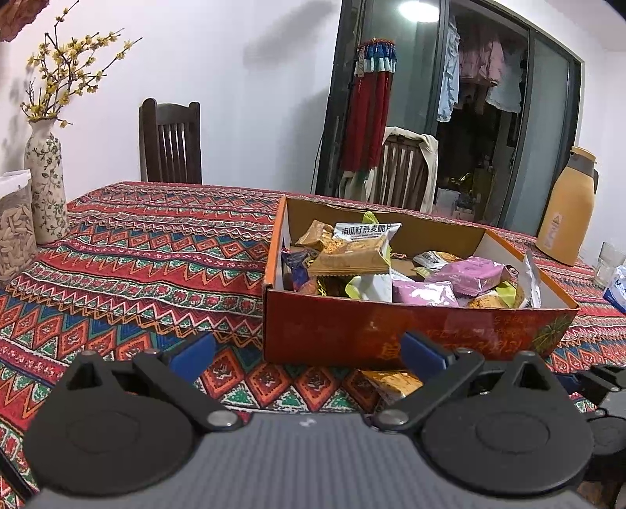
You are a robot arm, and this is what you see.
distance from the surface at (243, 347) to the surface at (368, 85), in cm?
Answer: It's about 149.9 cm.
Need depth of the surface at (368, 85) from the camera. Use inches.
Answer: Approximately 51.2 in.
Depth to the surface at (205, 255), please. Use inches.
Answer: It's roughly 13.9 in from the lens.
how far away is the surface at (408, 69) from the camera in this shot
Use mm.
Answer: Estimated at 1674 mm.
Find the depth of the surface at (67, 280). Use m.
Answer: Close to 0.255 m.
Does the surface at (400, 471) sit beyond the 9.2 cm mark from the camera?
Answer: no
